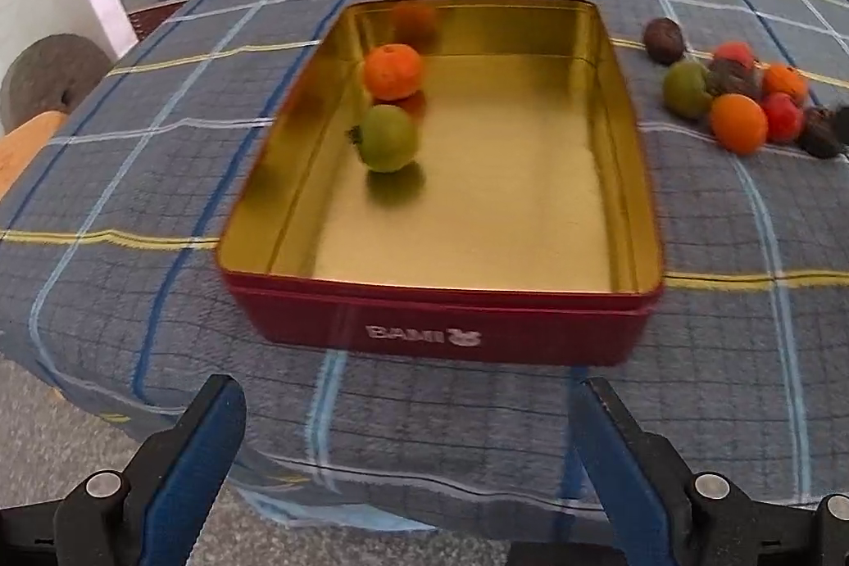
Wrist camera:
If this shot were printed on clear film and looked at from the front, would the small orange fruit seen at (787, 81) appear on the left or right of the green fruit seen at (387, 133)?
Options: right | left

right

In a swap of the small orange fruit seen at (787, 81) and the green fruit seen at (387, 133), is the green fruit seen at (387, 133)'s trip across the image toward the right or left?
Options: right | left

right

